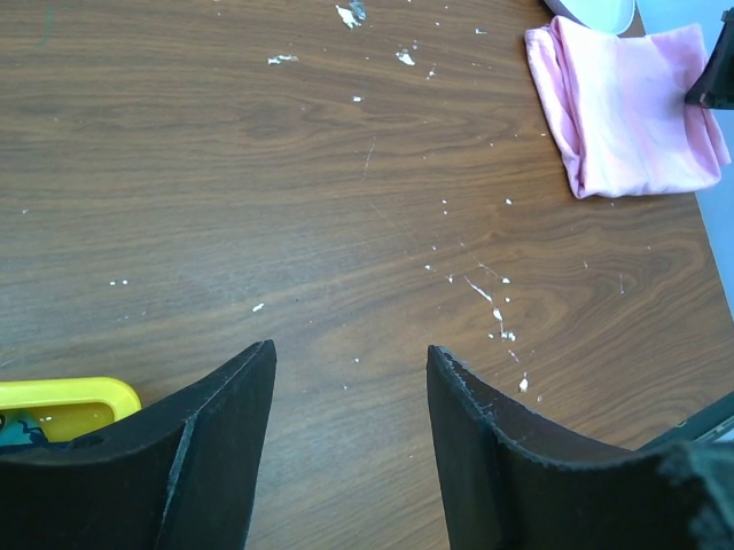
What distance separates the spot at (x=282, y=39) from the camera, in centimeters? It's 36.9 cm away.
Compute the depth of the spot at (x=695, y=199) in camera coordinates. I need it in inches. It's 24.8 in away.
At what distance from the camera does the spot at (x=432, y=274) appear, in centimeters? Its depth is about 39.5 cm.
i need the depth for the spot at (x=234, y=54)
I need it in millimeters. The camera is 346 mm from the spot at (x=234, y=54).
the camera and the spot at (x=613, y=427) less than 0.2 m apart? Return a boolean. False
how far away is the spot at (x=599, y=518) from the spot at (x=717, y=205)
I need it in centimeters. I'd say 79.6 cm.
